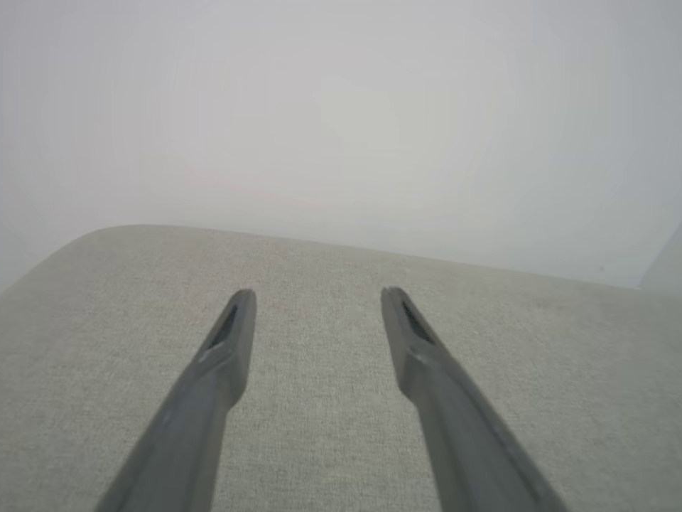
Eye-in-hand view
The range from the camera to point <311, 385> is 25 cm.
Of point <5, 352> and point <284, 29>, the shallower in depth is point <5, 352>.
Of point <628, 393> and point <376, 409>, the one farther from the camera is point <628, 393>.
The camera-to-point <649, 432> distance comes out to 26 cm.
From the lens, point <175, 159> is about 54 cm away.
